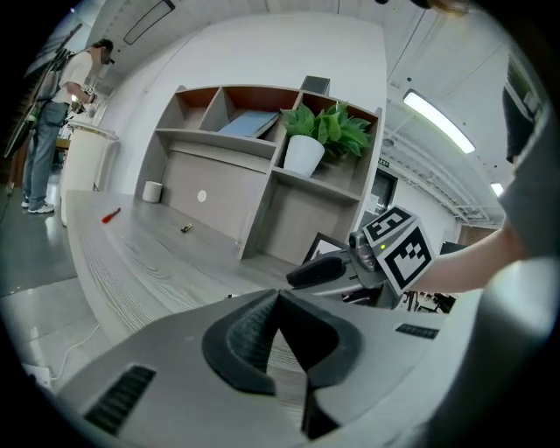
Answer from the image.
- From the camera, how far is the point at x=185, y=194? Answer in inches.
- 21.1in
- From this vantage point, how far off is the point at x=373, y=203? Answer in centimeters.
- 284.2cm
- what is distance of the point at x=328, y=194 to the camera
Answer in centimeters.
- 37.5cm
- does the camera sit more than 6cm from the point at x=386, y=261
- yes
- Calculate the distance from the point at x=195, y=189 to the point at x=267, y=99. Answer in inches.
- 18.5in
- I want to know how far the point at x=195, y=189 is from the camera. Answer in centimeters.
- 52.5cm
